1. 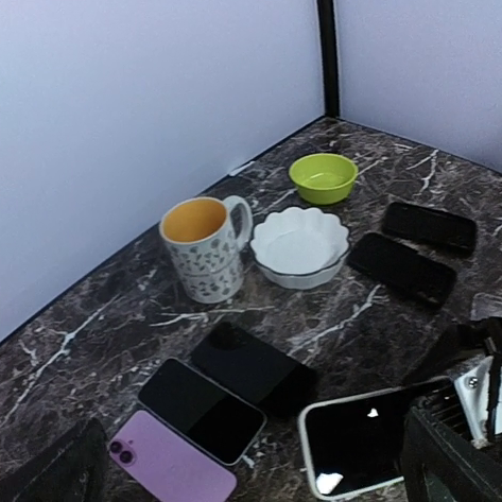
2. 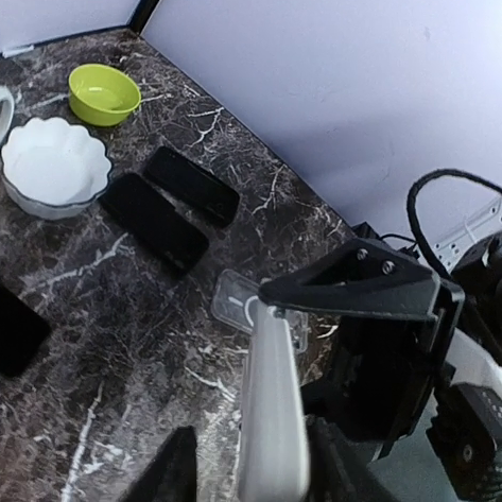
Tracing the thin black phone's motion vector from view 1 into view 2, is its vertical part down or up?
up
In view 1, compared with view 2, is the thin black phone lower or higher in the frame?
lower
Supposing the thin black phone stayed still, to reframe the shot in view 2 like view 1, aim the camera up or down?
up
